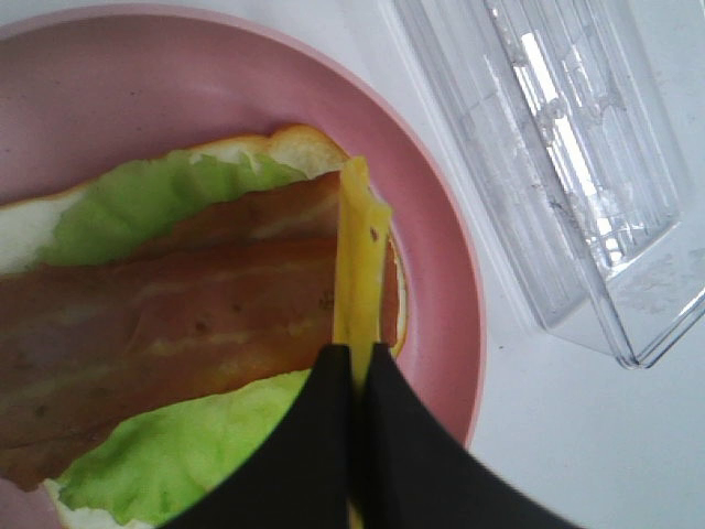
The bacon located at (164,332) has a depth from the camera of 15.4 centimeters.
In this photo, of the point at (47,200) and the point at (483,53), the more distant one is the point at (483,53).
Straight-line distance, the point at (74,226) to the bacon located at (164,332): 3.9 centimeters.
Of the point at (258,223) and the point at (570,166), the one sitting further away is the point at (570,166).
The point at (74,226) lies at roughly 15.2 centimeters from the camera.
